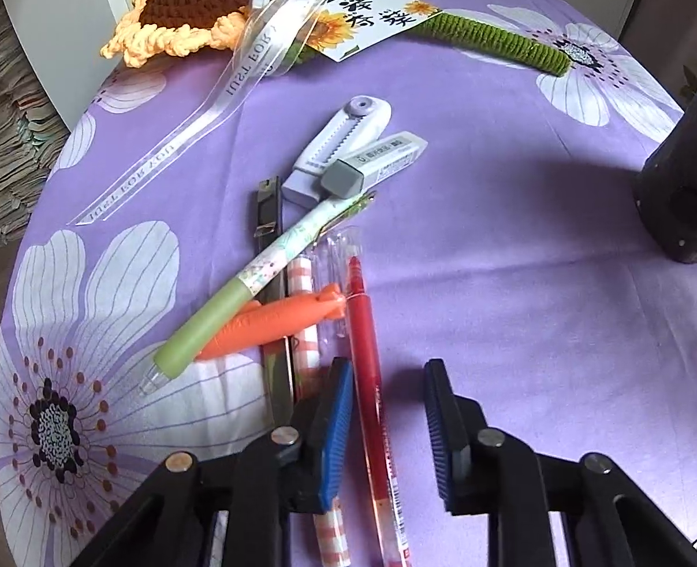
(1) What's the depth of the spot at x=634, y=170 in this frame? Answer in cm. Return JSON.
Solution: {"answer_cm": 17}
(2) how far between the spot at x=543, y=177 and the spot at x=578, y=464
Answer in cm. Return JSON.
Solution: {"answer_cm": 15}
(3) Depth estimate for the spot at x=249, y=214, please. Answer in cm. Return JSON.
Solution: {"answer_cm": 16}
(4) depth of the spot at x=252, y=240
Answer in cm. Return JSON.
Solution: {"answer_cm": 16}
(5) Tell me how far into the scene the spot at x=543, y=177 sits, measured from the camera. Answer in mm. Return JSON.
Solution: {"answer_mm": 163}
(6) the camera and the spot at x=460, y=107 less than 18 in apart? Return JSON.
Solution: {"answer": true}
